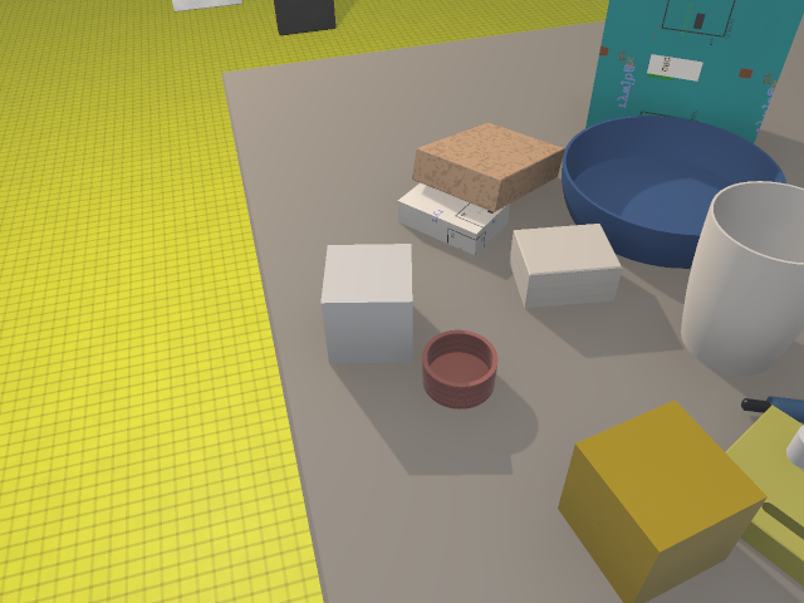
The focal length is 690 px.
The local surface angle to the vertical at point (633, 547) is 0°.
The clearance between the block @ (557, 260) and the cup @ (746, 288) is 1.2 in.
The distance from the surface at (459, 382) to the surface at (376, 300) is 2.2 in.
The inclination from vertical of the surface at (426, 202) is 90°.
